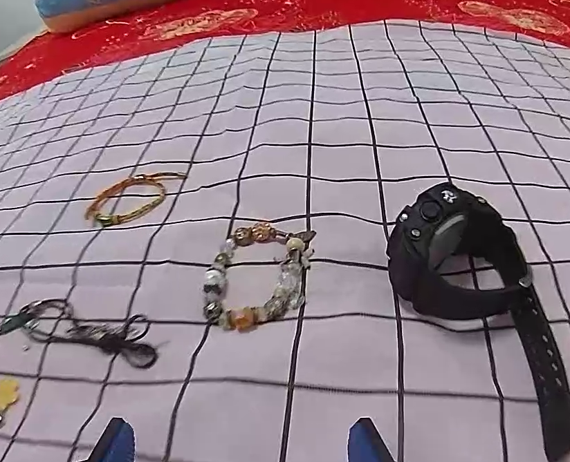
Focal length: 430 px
**Question:** how far apart the spot at pixel (364, 28) and the spot at pixel (564, 163)
Measure in inches.
**Answer:** 13.7

**Question:** What is the depth value of the spot at pixel (566, 175)? Measure in inches.
**Answer:** 10.5

**Question:** Looking at this photo, is the spot at pixel (248, 336) or the spot at pixel (157, 47) farther from where the picture was taken?
**Answer:** spot at pixel (157, 47)

**Question:** is the spot at pixel (564, 163) closer than 5.8 in to the camera
**Answer:** No

